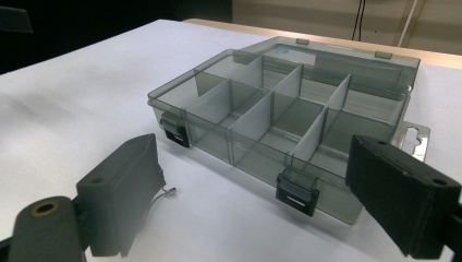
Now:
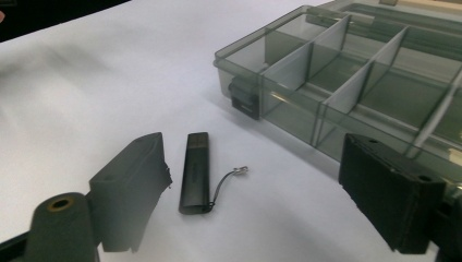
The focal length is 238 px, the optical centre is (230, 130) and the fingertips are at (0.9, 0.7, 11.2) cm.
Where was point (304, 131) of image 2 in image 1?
[223, 153]
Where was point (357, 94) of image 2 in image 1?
[269, 118]
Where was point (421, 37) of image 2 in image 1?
[315, 71]
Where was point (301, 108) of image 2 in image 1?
[214, 134]
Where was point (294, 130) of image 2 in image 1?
[218, 153]
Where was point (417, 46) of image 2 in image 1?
[313, 78]
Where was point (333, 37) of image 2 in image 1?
[251, 74]
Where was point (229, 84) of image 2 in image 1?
[160, 119]
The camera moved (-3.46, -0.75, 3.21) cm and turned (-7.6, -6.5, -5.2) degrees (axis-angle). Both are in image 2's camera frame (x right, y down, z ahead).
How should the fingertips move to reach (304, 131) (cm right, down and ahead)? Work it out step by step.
Match in image 1: (223, 153)
Lens distortion: small
Corrected for the turn = (223, 153) rotated by (7.6, 6.5, 5.2) degrees = (249, 122)
Shift in x = 249 - 304 = -55 px
Pixels from centre = 249 - 230 = 19 px
Depth = (focal length * move right - pixels from centre * move ahead) / shift = (238 * (-3.46) - 19 * 3.21) / (-55) = (-823.48 - 60.99) / (-55) = -884.47 / (-55) = 16.1 cm
Right of the camera = (x - centre x) * depth / focal length = (304 - 230) * 16.1 / 238 = 5.0 cm
Down from the camera = (y - centre y) * depth / focal length = (131 - 130) * 16.1 / 238 = 0.1 cm
Offset = (right, down, depth) - fingertips = (5.0, 0.1, 16.1) - (0.9, 0.7, 11.2) = (4.1, -0.6, 4.9) cm
Between the fingers? no
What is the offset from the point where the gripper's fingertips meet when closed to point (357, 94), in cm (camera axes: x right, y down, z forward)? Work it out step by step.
Match in image 1: (269, 118)
Lens distortion: small
Corrected for the turn = (269, 118) rotated by (7.6, 6.5, 5.2) degrees = (301, 90)
Shift in x = 301 - 357 = -56 px
Pixels from centre = 301 - 230 = 71 px
Depth = (focal length * move right - pixels from centre * move ahead) / shift = (238 * (-3.46) - 71 * 3.21) / (-56) = (-823.48 - 227.91) / (-56) = -1051.39 / (-56) = 18.8 cm
Right of the camera ≈ 10.2 cm
Down from the camera ≈ -2.9 cm
Offset = (right, down, depth) - fingertips = (10.2, -2.9, 18.8) - (0.9, 0.7, 11.2) = (9.3, -3.6, 7.6) cm
Between the fingers? no
